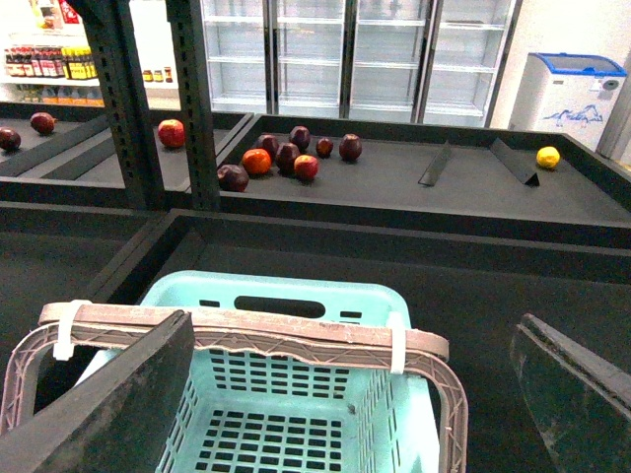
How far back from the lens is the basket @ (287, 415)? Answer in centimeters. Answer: 52 cm
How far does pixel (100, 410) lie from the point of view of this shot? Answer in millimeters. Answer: 66 mm
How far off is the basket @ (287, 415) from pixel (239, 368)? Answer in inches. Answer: 4 in
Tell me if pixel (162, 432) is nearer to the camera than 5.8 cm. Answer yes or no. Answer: No
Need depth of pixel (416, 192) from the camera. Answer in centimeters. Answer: 115 cm
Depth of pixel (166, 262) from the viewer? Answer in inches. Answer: 30 in
